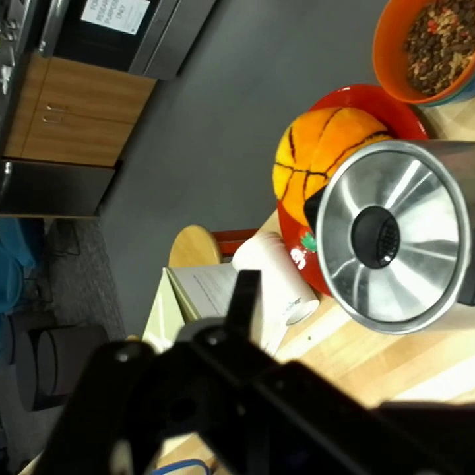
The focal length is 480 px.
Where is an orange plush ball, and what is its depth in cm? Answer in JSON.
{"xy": [329, 132], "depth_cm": 50.7}
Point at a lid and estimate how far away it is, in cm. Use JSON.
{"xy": [394, 241], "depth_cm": 28.3}
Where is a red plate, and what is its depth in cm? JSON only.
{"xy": [364, 96], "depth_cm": 56.4}
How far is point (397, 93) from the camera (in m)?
0.48
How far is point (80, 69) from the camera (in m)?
3.10
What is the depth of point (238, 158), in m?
2.68
